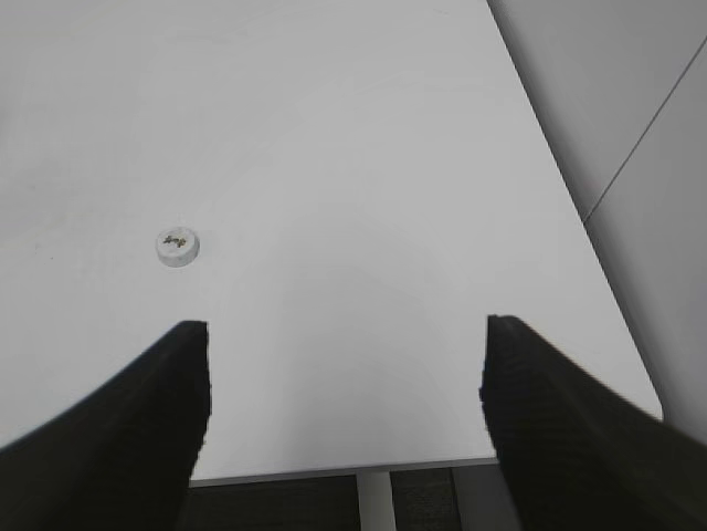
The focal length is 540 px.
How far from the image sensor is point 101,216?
41.9cm

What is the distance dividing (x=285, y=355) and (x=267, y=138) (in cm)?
20.8

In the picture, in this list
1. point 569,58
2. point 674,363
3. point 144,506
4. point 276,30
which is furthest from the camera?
point 276,30

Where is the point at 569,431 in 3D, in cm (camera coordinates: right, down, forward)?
(3.1, 2.7, 8.1)

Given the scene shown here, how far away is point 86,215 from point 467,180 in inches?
12.20

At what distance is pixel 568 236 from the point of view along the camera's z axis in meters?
0.444

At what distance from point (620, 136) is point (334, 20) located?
1.078 ft

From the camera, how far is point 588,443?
0.245 feet

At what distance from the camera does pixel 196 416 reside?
0.356ft

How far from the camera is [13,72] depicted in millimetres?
506

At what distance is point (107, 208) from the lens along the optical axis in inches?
16.70

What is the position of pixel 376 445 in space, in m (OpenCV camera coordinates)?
(0.012, 0.123, 0.334)

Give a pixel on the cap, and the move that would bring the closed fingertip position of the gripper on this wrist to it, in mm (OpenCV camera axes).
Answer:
(176,246), offset (-130, -25, 274)

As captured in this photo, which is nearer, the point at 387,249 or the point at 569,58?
the point at 387,249

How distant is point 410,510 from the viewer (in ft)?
3.441

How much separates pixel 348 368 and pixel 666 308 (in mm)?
226

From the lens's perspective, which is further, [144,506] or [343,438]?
[343,438]

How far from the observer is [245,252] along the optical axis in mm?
410
